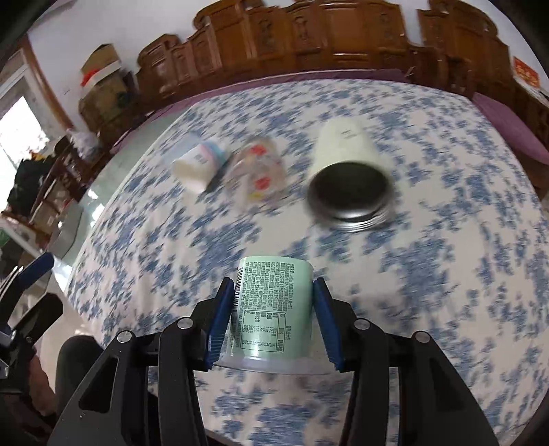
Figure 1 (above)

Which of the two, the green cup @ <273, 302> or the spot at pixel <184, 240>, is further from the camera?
The spot at pixel <184, 240>
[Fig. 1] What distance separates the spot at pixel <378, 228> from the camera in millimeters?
215 millimetres
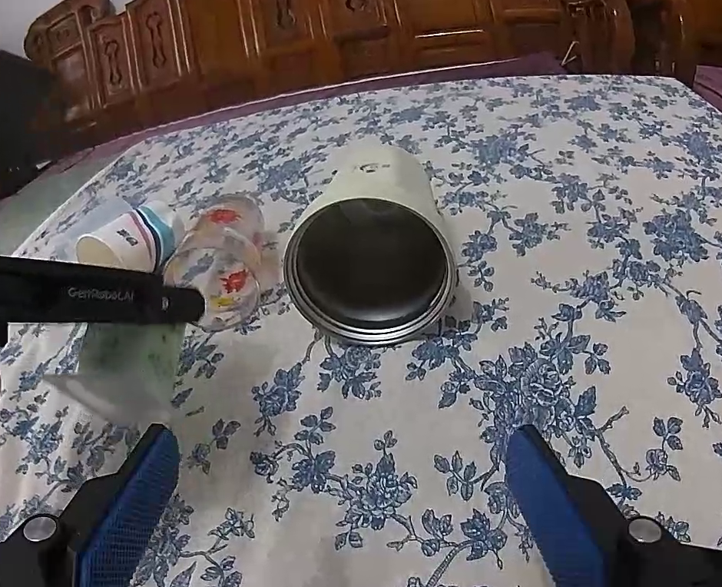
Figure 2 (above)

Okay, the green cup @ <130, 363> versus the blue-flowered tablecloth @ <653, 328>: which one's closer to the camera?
The green cup
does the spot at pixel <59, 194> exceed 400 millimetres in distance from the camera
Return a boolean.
True
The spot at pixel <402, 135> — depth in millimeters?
533 millimetres
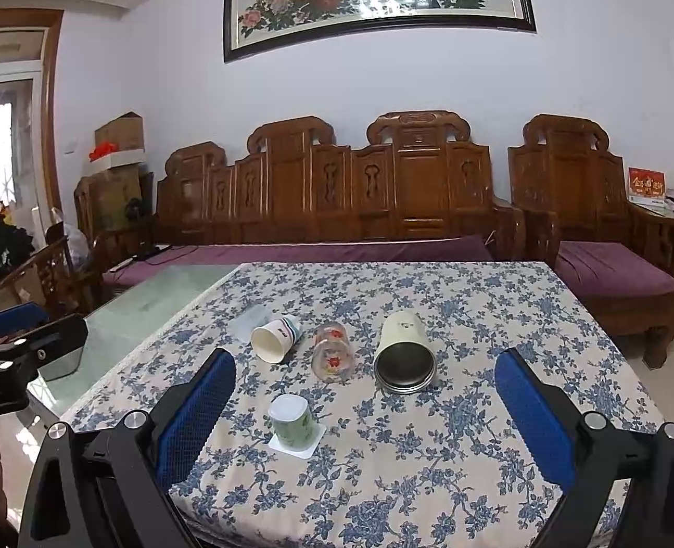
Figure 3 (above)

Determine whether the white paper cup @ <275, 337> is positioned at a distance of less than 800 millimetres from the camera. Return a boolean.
True
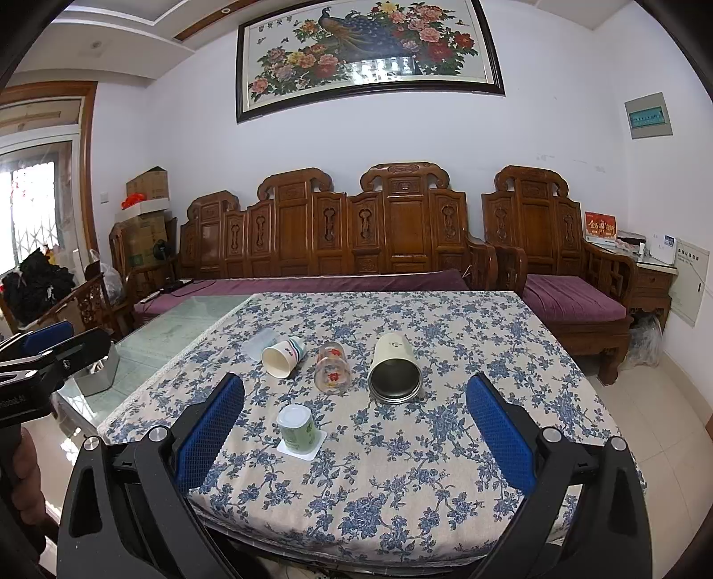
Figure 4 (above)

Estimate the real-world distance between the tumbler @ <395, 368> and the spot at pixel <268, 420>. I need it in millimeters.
241 millimetres
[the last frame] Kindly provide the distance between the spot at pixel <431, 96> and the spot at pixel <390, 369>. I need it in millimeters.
1644 millimetres
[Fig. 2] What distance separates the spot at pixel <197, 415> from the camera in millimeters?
259 millimetres
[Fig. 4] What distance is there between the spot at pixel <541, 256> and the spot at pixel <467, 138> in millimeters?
839 millimetres
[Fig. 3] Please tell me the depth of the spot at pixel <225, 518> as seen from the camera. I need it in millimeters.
271 millimetres
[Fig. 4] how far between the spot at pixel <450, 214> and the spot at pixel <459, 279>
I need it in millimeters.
398 millimetres
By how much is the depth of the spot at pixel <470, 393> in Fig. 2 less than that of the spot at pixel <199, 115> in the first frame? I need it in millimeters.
344 millimetres
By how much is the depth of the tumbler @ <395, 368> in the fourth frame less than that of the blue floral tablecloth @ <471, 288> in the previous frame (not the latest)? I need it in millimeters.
273 millimetres
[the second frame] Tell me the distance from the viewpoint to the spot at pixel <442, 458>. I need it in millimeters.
208 millimetres
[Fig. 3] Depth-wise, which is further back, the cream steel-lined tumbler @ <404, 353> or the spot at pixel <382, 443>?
The cream steel-lined tumbler @ <404, 353>
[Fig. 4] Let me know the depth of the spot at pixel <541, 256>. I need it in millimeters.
1357 millimetres
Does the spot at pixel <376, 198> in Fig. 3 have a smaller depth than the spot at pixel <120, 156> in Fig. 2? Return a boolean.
False
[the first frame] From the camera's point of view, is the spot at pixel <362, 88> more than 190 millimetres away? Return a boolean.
True
